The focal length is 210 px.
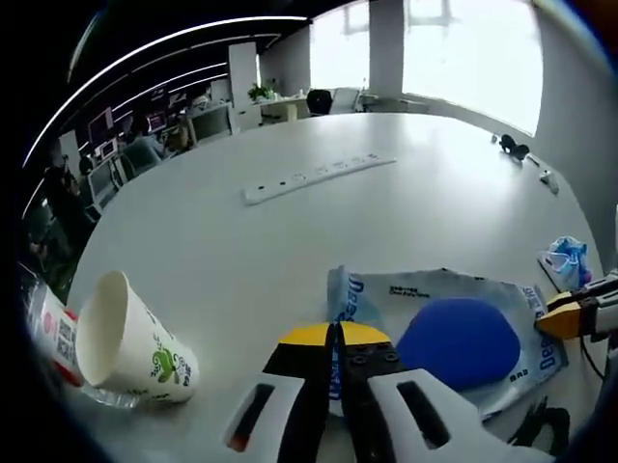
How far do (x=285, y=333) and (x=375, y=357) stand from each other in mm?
85

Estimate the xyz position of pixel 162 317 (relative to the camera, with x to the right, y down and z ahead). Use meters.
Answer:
(-0.156, 0.076, 0.134)

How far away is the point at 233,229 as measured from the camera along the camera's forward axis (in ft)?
0.745

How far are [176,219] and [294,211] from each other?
0.195 m

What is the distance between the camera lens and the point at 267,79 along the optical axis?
4183 mm

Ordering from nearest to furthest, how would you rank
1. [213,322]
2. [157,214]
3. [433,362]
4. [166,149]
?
[433,362] < [213,322] < [157,214] < [166,149]

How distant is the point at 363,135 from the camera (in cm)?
53.2

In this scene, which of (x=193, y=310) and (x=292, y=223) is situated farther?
(x=292, y=223)

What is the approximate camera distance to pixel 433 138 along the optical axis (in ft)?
1.864

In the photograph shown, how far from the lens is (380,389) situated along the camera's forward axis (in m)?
0.049

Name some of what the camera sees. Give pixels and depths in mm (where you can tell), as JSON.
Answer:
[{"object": "paper cup", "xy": [129, 342]}, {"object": "power strip", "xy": [319, 177], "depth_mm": 315}, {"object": "bench", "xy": [290, 231], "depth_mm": 220}, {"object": "pouch", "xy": [439, 333], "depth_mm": 114}, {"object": "bottle", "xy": [50, 328]}]

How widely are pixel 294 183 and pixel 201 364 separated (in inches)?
10.40

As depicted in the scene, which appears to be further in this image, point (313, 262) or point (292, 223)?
point (292, 223)

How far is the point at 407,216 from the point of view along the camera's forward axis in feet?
0.773

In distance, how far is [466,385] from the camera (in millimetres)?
84

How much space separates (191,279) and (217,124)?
184.7cm

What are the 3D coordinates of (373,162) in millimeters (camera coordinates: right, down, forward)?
(85, -142, 362)

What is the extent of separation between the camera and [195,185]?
1.101ft
